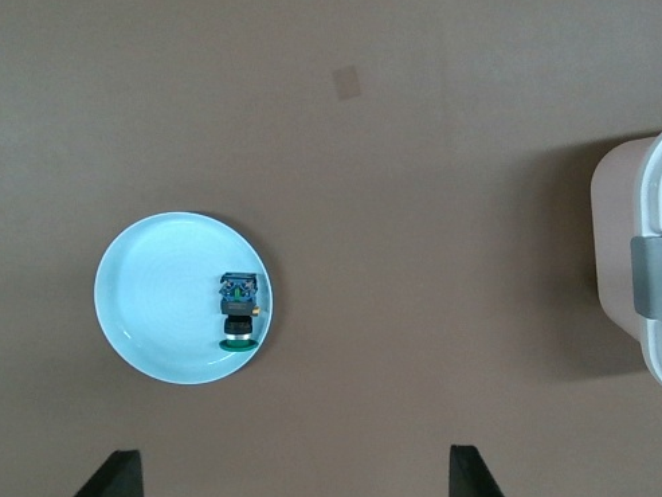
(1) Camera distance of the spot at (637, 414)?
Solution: It's 57.5 centimeters away.
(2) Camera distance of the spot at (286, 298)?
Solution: It's 55.4 centimeters away.
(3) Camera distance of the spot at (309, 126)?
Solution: It's 52.3 centimeters away.
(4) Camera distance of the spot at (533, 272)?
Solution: It's 54.7 centimeters away.
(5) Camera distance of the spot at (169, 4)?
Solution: It's 50.3 centimeters away.
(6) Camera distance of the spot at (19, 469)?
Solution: It's 59.0 centimeters away.
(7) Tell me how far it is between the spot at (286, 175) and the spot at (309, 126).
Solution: Approximately 5.3 centimeters.
